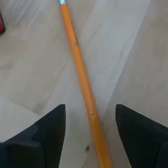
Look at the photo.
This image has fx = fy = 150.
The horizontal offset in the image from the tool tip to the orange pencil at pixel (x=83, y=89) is 0.5 cm to the left.
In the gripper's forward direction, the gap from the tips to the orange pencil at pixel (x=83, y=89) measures 1.3 cm.
